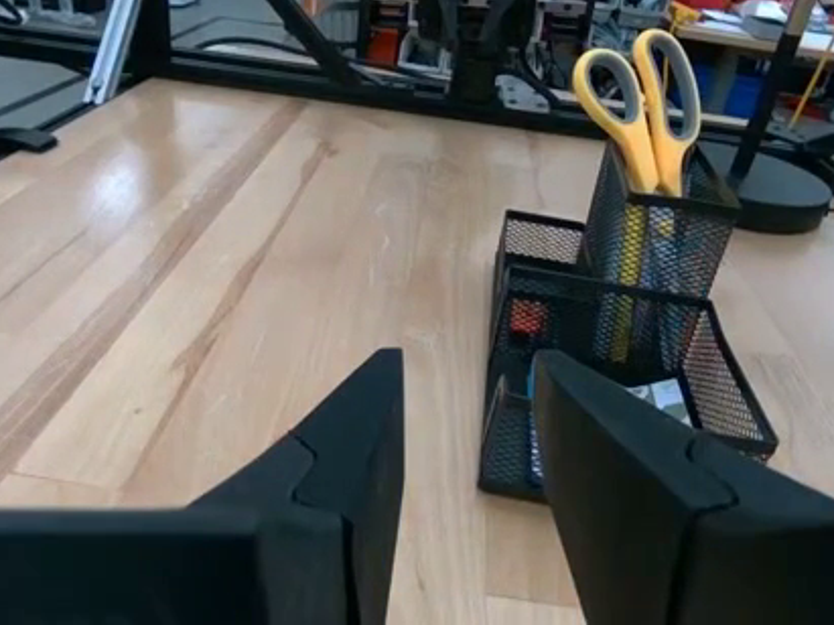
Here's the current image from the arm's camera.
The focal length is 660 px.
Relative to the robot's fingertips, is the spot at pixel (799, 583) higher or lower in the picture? Lower.
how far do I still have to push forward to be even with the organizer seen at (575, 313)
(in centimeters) 20.8 centimeters.
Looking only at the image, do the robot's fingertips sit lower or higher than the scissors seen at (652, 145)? Lower.
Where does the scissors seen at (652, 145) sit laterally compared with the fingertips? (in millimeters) Right: 112 millimeters.
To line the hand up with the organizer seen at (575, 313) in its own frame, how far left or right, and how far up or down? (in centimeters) Right: 7.8 centimeters and down: 8.6 centimeters.
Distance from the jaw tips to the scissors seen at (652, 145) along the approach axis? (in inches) 8.8 inches.
